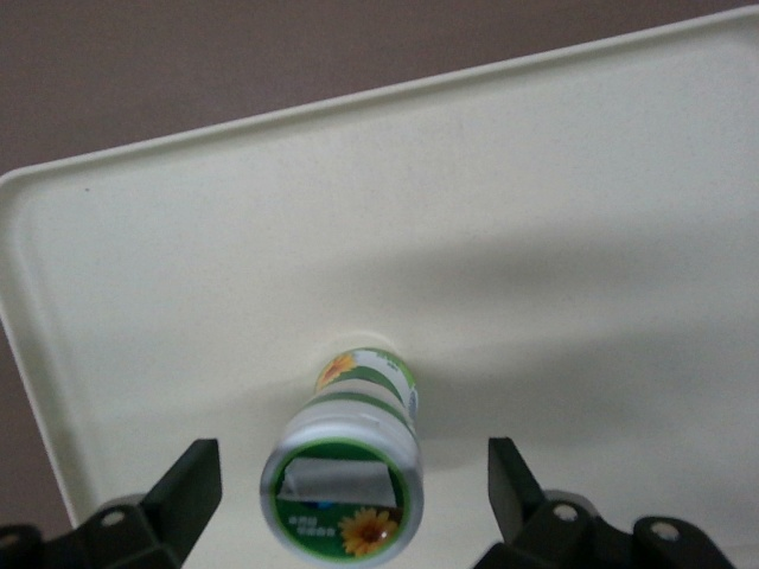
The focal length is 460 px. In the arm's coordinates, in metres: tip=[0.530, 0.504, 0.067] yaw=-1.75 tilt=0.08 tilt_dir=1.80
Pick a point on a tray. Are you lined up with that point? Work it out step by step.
Tray: at (568, 213)
Where the gripper would land: (356, 442)
Gap right in the picture ≈ 0.090 m
Gap up in the picture ≈ 0.075 m
Picture right, in the arm's axes = (cos(yaw), sin(yaw)) = (cos(-1.75), sin(-1.75)) = (-0.178, -0.984)
Picture up, in the arm's axes = (-sin(yaw), cos(yaw)) = (0.984, -0.178)
Move = gap right × picture right + gap up × picture up = 0.090 × (-0.178, -0.984) + 0.075 × (0.984, -0.178) = (0.058, -0.102) m
New position = tip + move = (0.530, 0.504) + (0.058, -0.102) = (0.588, 0.402) m
Length of the move = √(0.058² + (-0.102)²) = 0.117 m
Lined up (within 0.02 m)? 0.117 ≥ 0.02, so no
